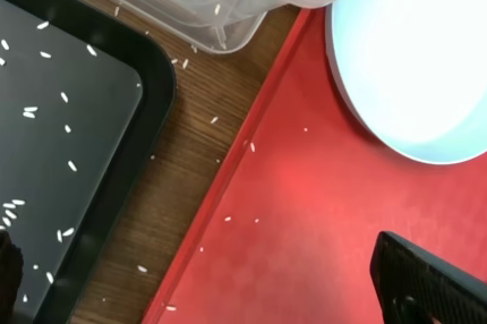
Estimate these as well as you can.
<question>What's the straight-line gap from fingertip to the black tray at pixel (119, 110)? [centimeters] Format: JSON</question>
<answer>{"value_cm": 12.8}</answer>
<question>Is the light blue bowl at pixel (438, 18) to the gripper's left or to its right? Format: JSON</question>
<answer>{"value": "right"}</answer>
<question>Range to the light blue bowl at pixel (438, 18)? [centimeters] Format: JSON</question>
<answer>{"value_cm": 26.6}</answer>
